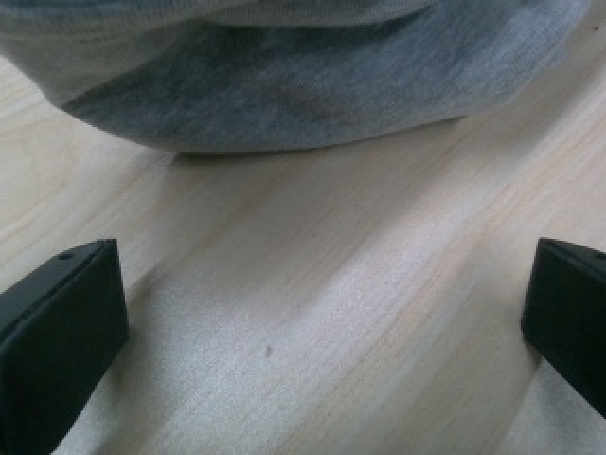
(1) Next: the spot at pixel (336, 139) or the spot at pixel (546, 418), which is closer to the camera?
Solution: spot at pixel (546, 418)
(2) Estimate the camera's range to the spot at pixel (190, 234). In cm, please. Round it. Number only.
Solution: 11
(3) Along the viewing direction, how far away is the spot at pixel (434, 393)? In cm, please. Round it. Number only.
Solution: 9
